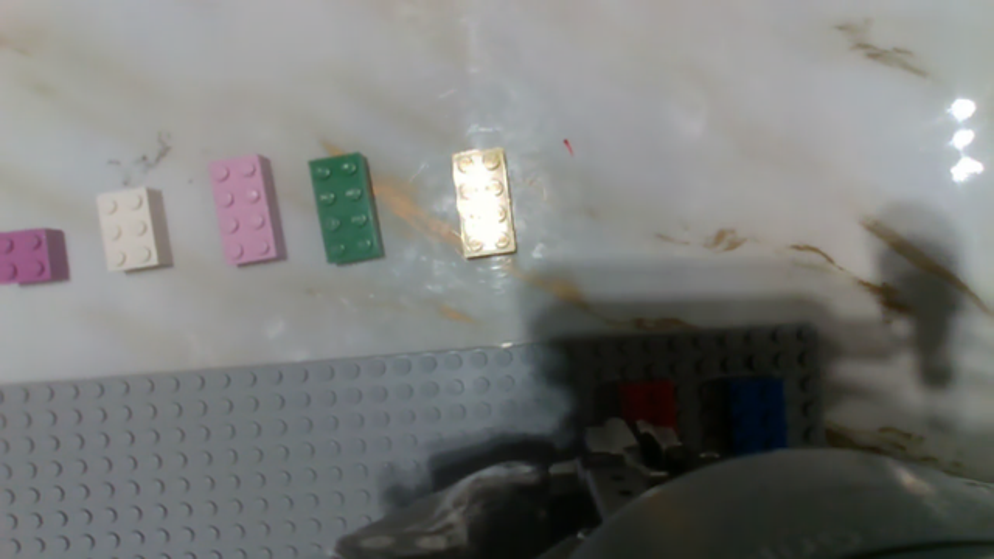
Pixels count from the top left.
Guess the length of the green brick near 339,173.
Around 3.2 centimeters long.
Guess the length of the pink brick near 239,176.
Around 3.2 centimeters long.
Does the green brick near 339,173 fit in 3 centimeters of space side to side? (Y/N)
Y
